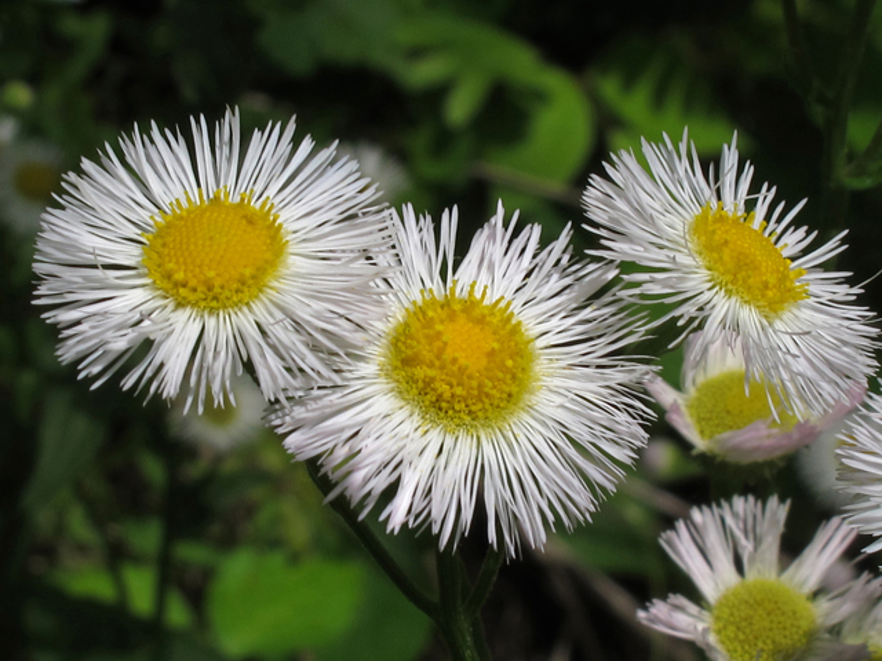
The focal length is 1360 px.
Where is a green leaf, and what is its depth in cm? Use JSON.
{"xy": [281, 602], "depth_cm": 14.3}
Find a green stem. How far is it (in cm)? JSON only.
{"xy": [374, 546], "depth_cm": 7.2}
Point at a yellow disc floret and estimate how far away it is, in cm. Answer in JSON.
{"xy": [462, 360], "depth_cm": 7.5}
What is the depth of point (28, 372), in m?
0.139
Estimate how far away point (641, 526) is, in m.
0.148
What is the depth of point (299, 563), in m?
0.148
